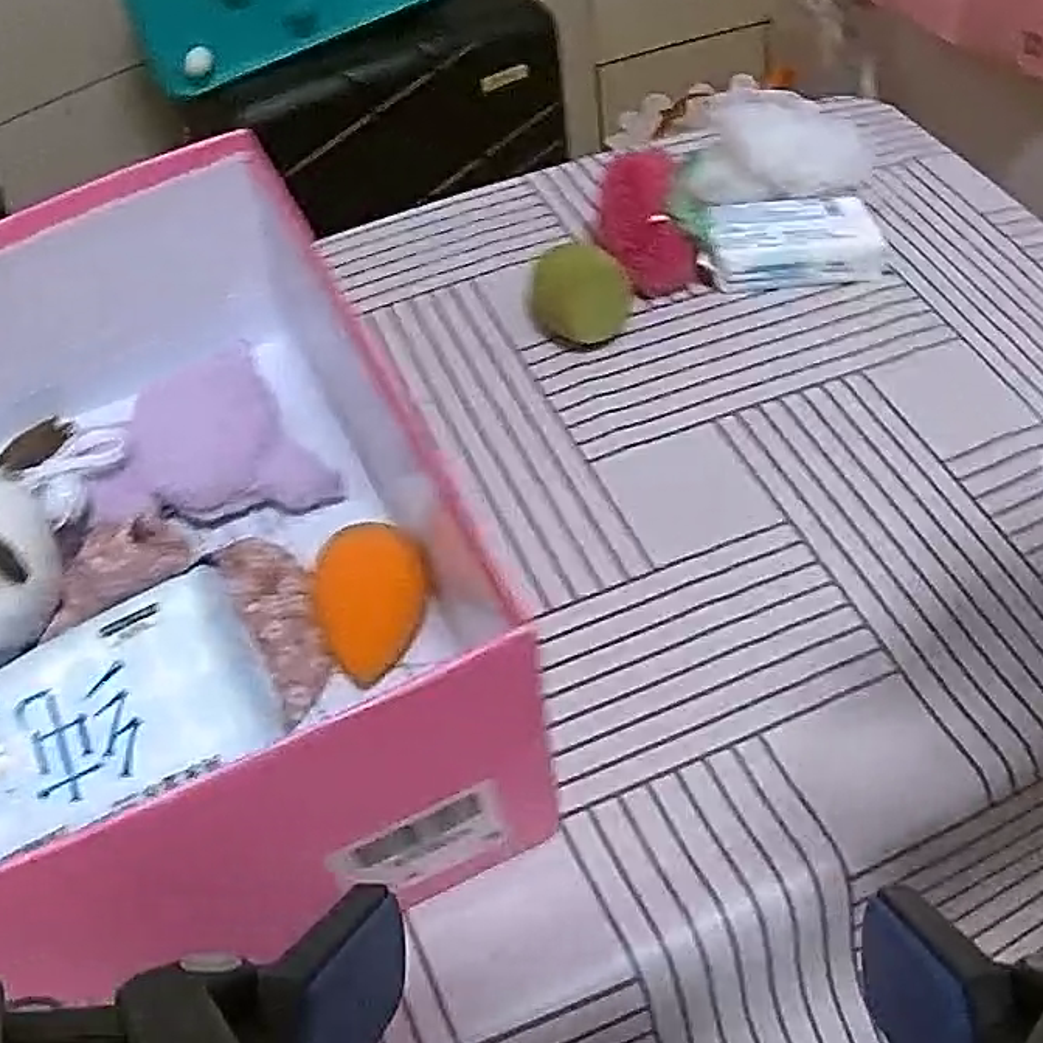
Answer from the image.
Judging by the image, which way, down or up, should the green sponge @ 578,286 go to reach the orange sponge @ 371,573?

down

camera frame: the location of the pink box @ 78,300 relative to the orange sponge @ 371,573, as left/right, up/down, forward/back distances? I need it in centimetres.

14.2 left, then 11.8 up, then 5.3 forward

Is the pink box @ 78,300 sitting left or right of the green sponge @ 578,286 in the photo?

left

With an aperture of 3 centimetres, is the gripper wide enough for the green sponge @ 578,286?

nope

